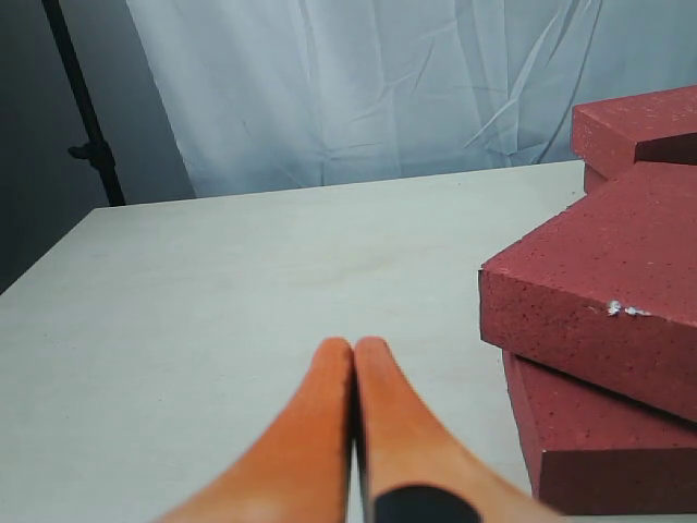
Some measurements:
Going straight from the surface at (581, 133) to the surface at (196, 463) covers 18 inches.
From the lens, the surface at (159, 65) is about 27 inches away.
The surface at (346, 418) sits 3 inches from the camera.
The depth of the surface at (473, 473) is 3 inches.
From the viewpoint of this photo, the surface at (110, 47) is 29 inches away.
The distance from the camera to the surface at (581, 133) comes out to 22 inches.
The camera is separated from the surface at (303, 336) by 17 inches.
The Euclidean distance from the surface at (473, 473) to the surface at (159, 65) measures 28 inches.
